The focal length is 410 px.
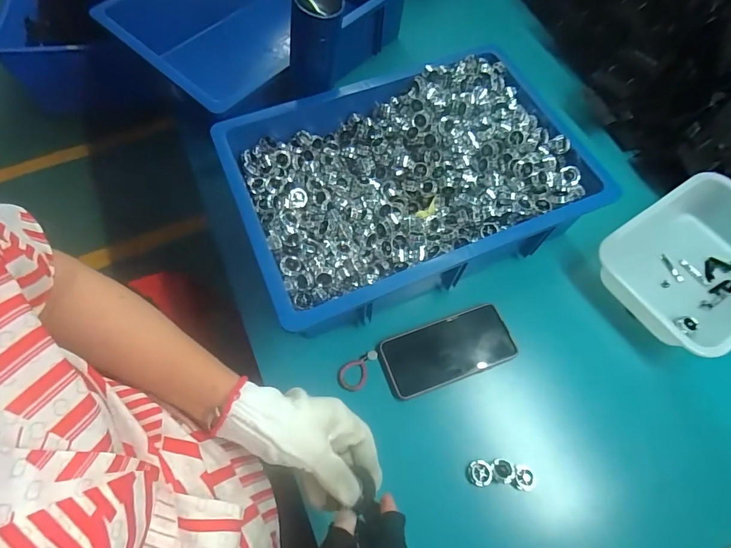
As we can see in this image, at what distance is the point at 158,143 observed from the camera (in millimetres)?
1733

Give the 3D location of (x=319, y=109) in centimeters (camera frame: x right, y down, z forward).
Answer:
(-6.8, -24.5, 61.7)

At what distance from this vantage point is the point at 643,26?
72.8 cm

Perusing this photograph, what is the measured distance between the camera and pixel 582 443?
52.3cm

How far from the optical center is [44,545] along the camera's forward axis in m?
0.177

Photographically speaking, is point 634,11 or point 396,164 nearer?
point 396,164

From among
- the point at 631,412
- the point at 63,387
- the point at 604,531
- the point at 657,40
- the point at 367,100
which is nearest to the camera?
the point at 63,387

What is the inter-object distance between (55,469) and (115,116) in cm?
190.0

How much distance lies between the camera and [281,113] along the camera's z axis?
1.951ft

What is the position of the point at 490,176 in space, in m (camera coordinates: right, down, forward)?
(0.172, -0.135, 0.572)

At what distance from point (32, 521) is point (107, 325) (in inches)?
6.89

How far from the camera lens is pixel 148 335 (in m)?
0.344

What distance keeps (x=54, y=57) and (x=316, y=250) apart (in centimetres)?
179.1

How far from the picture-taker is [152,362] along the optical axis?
336mm

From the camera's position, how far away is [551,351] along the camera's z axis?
57.6 cm

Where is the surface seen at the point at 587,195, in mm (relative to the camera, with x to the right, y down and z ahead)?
(294, -104, 548)

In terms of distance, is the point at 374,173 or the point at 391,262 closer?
the point at 391,262

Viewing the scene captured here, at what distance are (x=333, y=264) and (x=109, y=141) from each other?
1752 mm

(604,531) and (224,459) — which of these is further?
(604,531)

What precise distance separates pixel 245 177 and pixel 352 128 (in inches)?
7.27

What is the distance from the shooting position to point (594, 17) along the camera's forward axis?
0.829 metres

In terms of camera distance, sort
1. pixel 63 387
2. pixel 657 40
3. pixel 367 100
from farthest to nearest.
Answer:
pixel 657 40 > pixel 367 100 > pixel 63 387

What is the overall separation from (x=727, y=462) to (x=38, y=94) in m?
2.448
